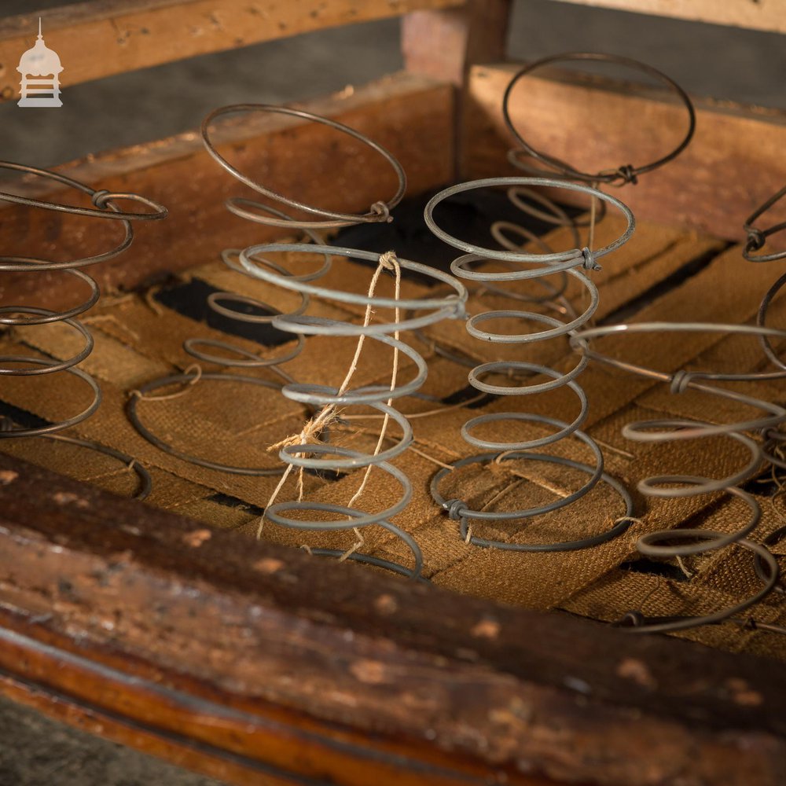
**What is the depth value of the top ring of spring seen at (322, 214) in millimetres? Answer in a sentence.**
It's about 912 millimeters away.

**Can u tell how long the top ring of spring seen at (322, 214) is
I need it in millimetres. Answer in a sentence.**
It comes to about 108 millimeters.

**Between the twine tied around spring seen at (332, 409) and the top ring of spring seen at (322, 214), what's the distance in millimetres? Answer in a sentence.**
That's roughly 102 millimeters.

